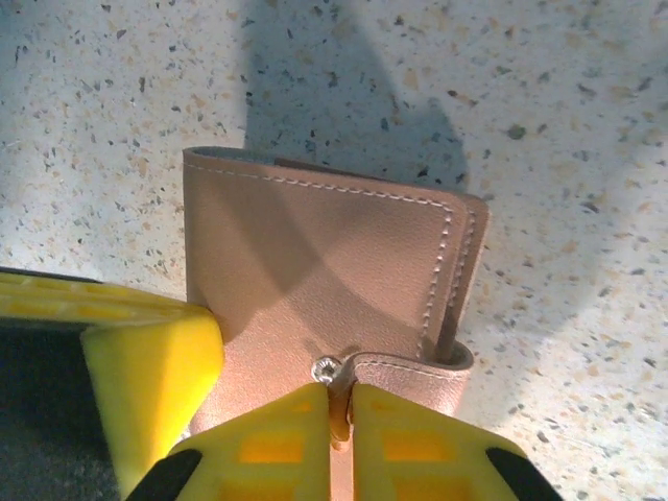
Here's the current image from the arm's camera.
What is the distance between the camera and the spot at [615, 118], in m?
Its depth is about 0.087 metres.
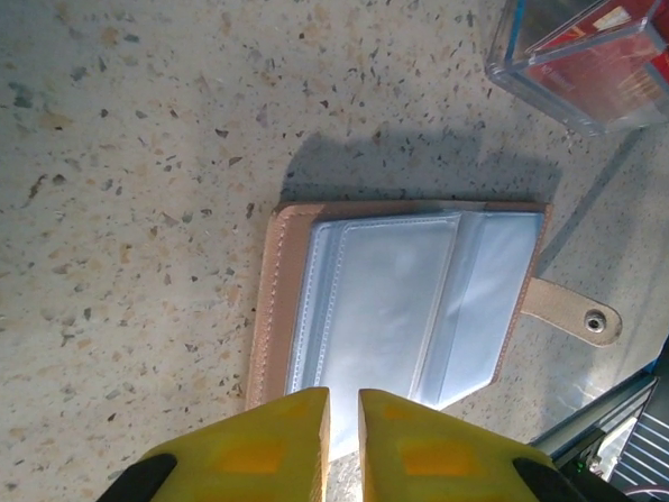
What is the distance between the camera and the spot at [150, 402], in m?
Its depth is about 0.120 metres.
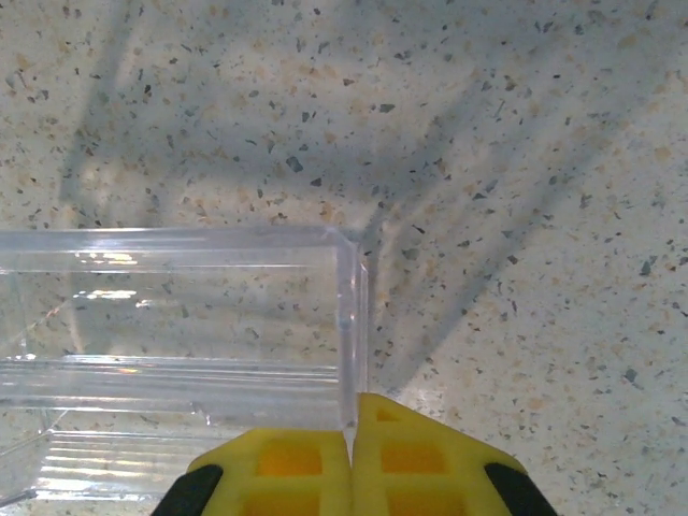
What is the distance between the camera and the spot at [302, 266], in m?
Its depth is about 0.122 metres.
